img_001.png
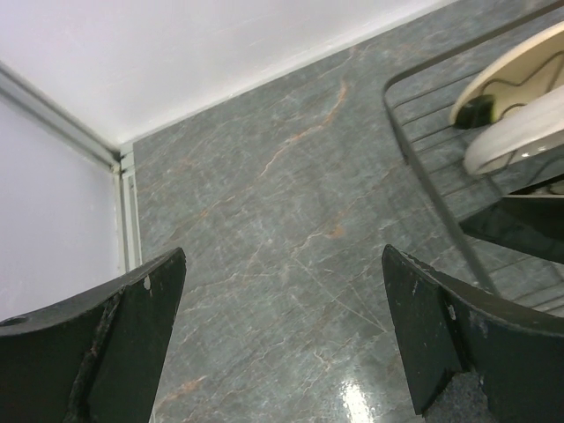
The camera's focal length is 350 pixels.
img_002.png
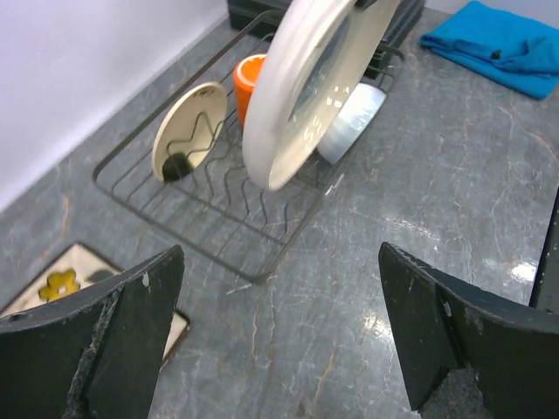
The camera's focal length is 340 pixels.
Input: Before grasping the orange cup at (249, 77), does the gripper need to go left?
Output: Yes
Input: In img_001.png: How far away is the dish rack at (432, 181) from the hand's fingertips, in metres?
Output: ~0.289 m
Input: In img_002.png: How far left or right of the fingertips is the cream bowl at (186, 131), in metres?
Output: 0.133 m left
